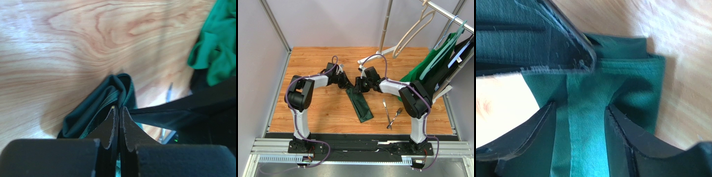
Taken left-right from the claw, the napkin @ (632, 78) is located 3.4 centimetres to the right.
The camera is separated from the napkin @ (632, 78) by 14.1 centimetres.
